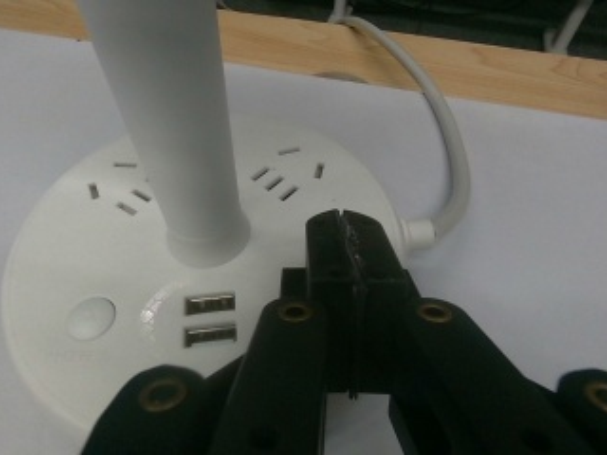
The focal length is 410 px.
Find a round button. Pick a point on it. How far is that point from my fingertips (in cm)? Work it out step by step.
Where the fingertips would meet: at (331, 251), depth ≈ 11.2 cm
Round button: at (90, 317), depth ≈ 10.7 cm
Ahead = object depth - fingertip depth = 10.7 - 11.2 = -0.5 cm
Right of the fingertips ≈ -6.3 cm
Down from the fingertips ≈ 1.7 cm
Total distance = √(ahead² + right² + down²) = √((-0.5)² + (-6.3)² + 1.7²) = 6.5 cm
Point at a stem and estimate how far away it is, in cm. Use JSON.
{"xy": [171, 122], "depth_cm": 7.9}
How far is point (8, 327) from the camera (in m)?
0.105
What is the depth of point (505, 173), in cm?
18.3
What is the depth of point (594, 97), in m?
0.254
